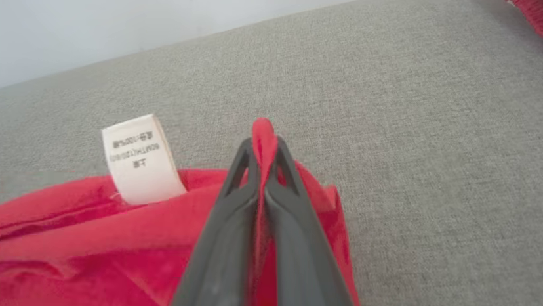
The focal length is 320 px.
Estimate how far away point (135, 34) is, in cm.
51.9
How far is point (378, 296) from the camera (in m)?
0.126
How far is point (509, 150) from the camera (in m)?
0.156
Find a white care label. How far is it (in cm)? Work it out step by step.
Location: (140, 158)
Edges: (109, 173), (171, 150)
Size in pixels = √((171 − 109)² + (173 − 150)²) = 66 px
Real size ≈ 2.6 cm
Depth = focal length × real size ÷ size in pixels = 320 × 2.6 ÷ 66 = 12.6 cm
